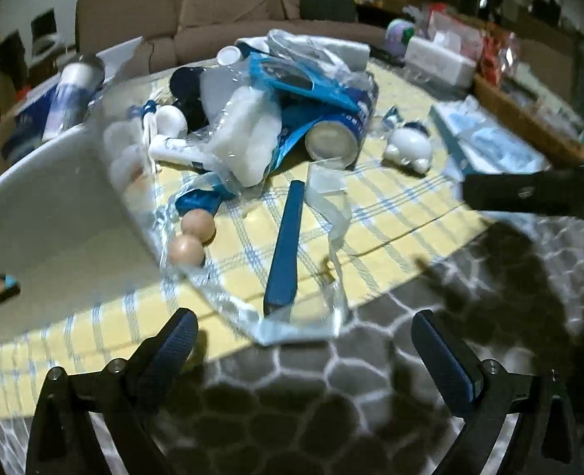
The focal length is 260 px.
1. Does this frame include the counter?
Yes
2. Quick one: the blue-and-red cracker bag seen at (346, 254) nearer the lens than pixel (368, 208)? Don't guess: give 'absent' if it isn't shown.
absent
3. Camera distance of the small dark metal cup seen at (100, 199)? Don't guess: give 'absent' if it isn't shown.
absent
